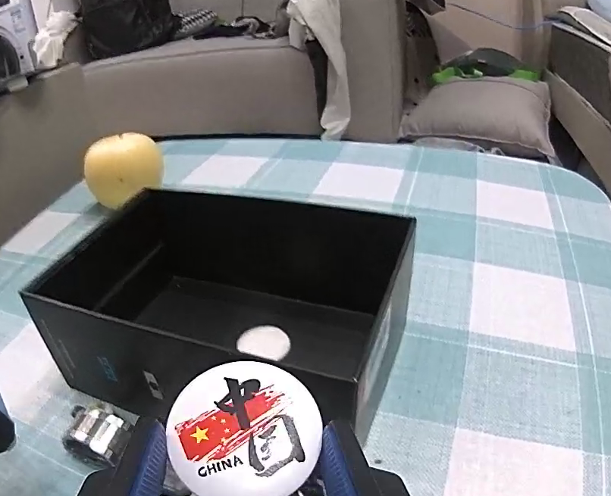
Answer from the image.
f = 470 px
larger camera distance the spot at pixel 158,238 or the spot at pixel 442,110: The spot at pixel 442,110
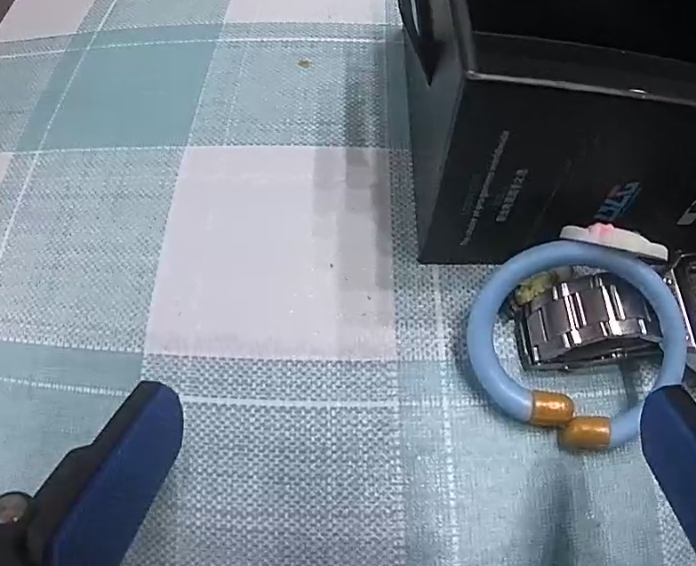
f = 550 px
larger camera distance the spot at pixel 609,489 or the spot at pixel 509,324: The spot at pixel 509,324
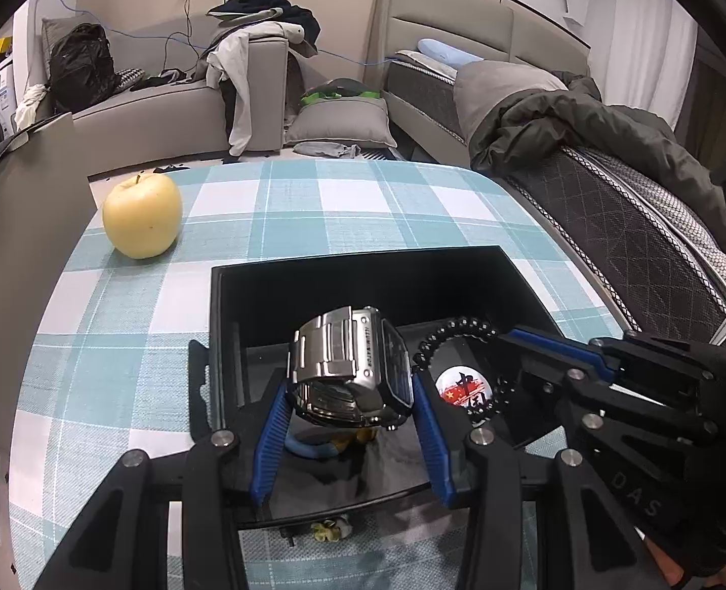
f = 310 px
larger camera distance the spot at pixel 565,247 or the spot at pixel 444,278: The spot at pixel 565,247
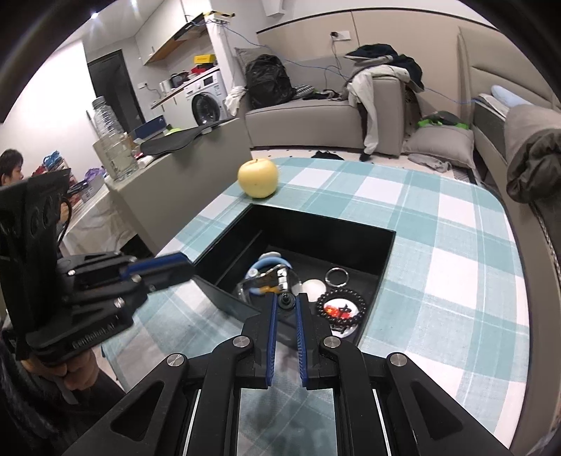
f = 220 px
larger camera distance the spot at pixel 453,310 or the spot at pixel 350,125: The spot at pixel 350,125
